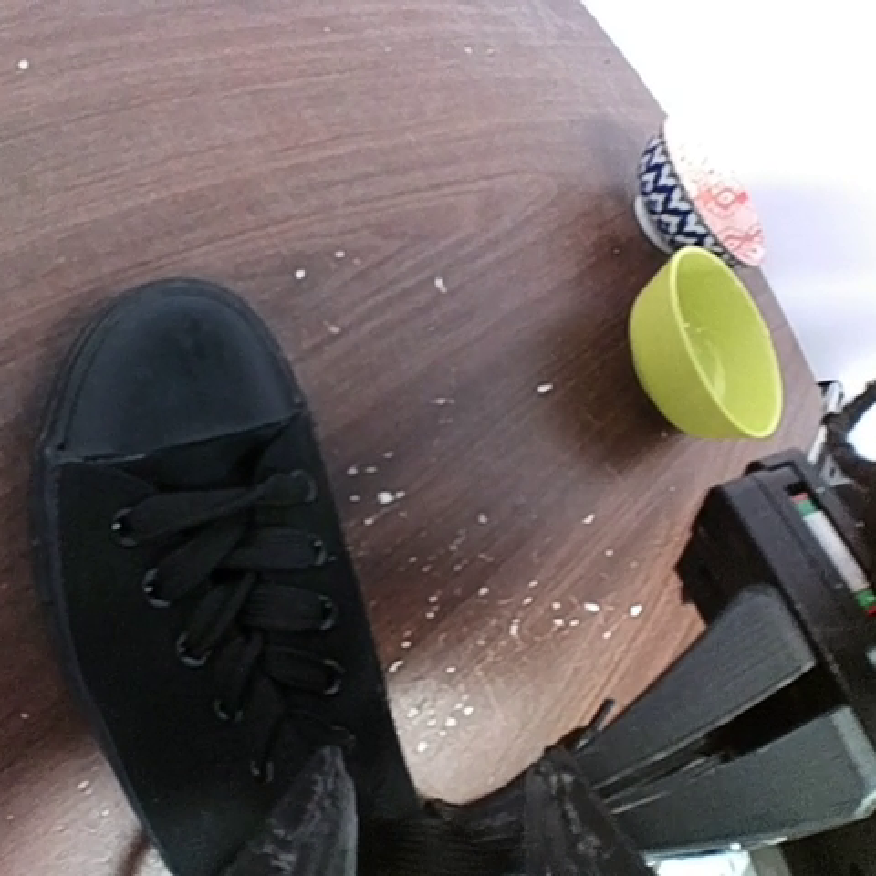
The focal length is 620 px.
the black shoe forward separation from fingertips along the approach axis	0.048 m
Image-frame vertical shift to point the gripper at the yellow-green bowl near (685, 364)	up
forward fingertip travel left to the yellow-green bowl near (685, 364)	0.211 m
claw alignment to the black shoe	left by 0.058 m; up by 0.003 m
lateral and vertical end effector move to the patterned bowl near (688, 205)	right by 0.146 m; up by 0.089 m
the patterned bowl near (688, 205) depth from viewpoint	0.324 m
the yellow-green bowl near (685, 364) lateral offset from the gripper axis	right by 0.118 m
